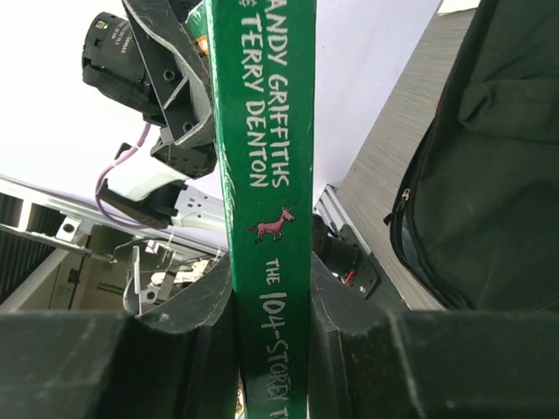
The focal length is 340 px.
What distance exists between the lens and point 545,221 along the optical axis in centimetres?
30.1

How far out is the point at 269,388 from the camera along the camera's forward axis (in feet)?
0.33

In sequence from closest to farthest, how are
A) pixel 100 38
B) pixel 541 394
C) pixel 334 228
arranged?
pixel 541 394 < pixel 100 38 < pixel 334 228

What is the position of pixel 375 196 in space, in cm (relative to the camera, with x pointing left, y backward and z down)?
(-18.0, -65.4, -2.3)

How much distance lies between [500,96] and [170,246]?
682mm

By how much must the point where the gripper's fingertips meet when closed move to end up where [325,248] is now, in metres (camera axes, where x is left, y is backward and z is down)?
(-0.081, -0.454, 0.051)

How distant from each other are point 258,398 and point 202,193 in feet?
1.63

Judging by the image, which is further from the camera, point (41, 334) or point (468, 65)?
point (468, 65)

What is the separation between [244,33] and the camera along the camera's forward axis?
67 mm

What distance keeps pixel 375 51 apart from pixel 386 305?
0.57 meters

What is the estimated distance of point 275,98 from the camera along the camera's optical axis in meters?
0.07

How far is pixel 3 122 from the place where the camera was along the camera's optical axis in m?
0.66

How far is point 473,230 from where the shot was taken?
359 millimetres

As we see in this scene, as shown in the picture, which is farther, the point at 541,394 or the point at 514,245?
the point at 514,245

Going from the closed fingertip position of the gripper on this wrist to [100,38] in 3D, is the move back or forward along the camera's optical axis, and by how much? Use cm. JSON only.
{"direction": "forward", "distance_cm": 10.4}

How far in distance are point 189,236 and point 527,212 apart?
685 mm

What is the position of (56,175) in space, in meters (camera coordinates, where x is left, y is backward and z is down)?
(0.469, -0.707, -0.069)

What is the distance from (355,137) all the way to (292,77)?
2.687ft

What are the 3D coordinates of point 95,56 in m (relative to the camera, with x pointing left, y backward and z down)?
(0.141, -0.257, -0.116)

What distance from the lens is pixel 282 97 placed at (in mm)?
73

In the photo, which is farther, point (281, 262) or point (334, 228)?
point (334, 228)

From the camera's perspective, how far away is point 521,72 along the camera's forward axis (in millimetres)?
336

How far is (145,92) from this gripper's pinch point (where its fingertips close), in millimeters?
203

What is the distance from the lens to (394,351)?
0.03 m

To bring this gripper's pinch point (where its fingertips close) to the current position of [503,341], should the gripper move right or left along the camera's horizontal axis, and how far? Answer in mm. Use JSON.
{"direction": "right", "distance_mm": 24}

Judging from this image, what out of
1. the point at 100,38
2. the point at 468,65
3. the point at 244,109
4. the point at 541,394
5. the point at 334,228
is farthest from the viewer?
the point at 334,228
